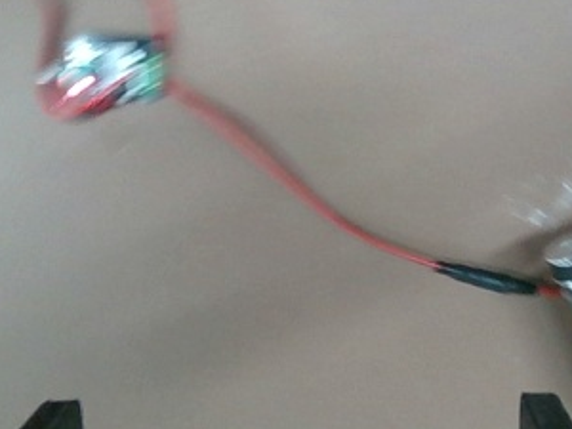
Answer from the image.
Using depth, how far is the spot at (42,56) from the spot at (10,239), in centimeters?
Straight line: 11.3 centimeters.
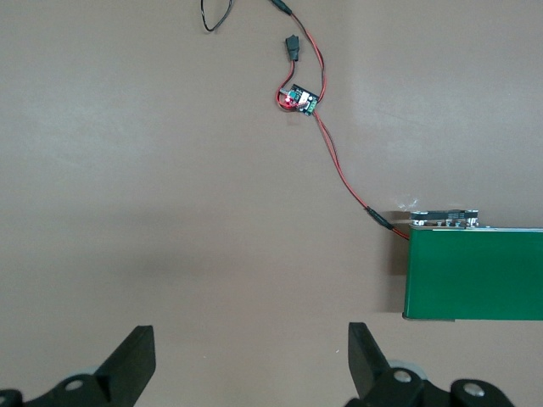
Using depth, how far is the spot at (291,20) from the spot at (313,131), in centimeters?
Straight line: 18.2 centimeters.
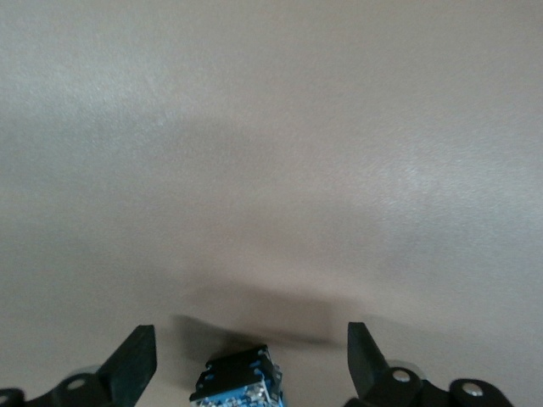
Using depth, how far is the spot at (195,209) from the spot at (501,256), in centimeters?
Straight line: 14.4 centimeters.
